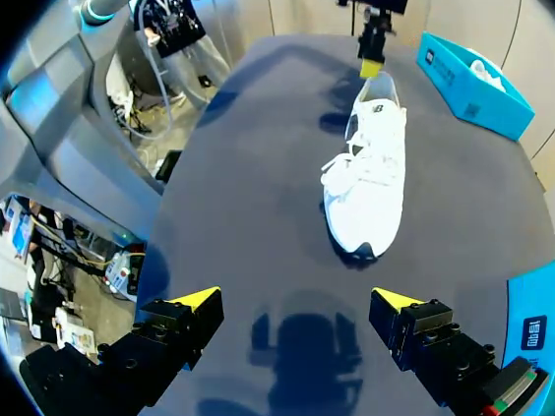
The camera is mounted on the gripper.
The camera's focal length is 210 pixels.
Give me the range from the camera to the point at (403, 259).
In camera coordinates, the point at (403, 259) has a depth of 23.7 cm.
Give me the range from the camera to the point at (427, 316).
In camera coordinates, the point at (427, 316) has a depth of 5.7 cm.
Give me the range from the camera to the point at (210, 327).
In camera coordinates, the point at (210, 327) has a depth of 9.5 cm.
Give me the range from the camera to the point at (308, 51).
In camera coordinates, the point at (308, 51) has a depth of 56.3 cm.
